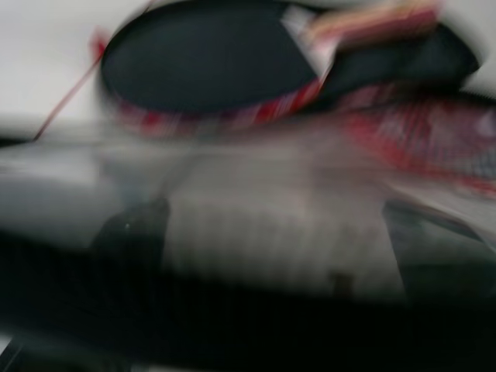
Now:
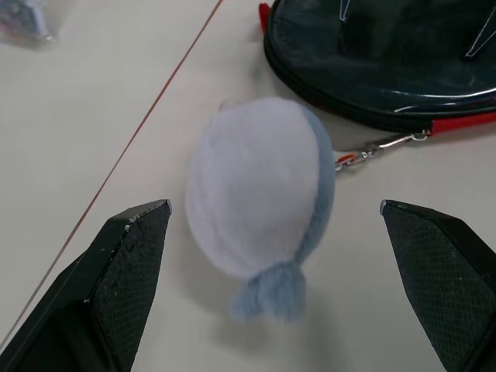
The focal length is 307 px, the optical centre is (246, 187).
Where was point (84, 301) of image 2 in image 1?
on the gripper
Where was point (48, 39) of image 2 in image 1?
out of view
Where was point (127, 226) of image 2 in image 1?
on the gripper
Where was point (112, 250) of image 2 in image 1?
on the gripper
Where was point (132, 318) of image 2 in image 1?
on the gripper
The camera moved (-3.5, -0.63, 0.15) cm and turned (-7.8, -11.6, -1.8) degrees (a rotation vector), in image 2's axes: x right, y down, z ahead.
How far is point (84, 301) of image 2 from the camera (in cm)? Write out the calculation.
Match in image 1: it moves with the camera, so can't triangulate
Depth by eye ~ 5.5 cm
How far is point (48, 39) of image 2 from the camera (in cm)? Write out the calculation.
Match in image 1: out of view, so can't triangulate
Depth by eye ~ 29.2 cm
